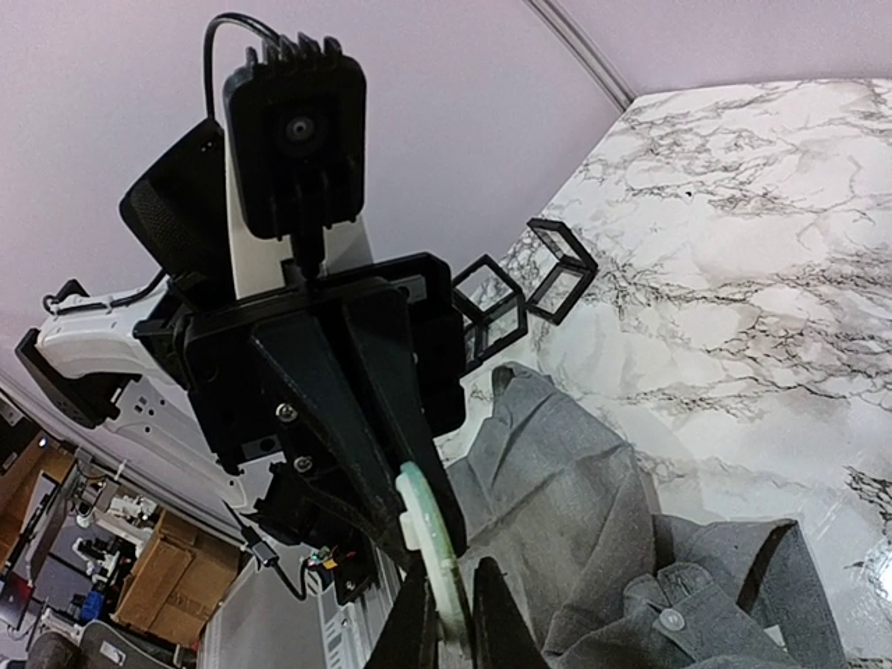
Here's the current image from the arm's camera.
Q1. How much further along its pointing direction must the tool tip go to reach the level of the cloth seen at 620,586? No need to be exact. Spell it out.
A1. Eight centimetres

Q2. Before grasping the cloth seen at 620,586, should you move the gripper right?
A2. Yes

